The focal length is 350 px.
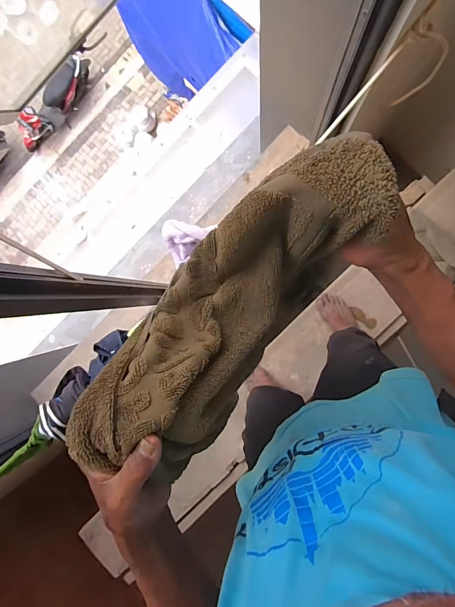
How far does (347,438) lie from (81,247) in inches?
103.23

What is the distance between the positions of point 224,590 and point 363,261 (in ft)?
1.044

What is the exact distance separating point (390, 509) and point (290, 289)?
1.698 meters

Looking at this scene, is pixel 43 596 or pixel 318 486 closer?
pixel 318 486

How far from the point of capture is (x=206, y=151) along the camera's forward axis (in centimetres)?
248.4

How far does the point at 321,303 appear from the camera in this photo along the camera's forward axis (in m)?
1.233

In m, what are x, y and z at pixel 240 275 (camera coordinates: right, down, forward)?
(0.014, -0.030, 0.380)

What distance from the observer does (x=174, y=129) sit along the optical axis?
8.299ft

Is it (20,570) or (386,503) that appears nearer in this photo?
(386,503)

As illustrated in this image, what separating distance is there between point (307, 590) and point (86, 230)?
2726 millimetres

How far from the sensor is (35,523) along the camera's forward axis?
1.559 meters

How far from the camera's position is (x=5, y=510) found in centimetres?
146.7

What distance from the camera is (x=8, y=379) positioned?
1416 mm

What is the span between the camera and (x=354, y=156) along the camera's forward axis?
275 mm

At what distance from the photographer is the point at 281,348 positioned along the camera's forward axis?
4.134 ft

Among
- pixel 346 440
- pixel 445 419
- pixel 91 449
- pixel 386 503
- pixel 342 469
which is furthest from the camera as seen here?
pixel 445 419

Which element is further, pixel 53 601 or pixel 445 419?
pixel 53 601

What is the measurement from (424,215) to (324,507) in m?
1.145

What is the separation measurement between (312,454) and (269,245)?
0.219m

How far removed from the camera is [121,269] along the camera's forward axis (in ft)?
7.843

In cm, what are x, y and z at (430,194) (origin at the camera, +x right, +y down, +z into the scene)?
(68.4, -36.8, 117.9)

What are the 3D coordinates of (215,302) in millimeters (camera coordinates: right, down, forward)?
(-14, -2, 383)

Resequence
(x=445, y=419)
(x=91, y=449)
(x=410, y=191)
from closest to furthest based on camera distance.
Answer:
(x=91, y=449) → (x=445, y=419) → (x=410, y=191)
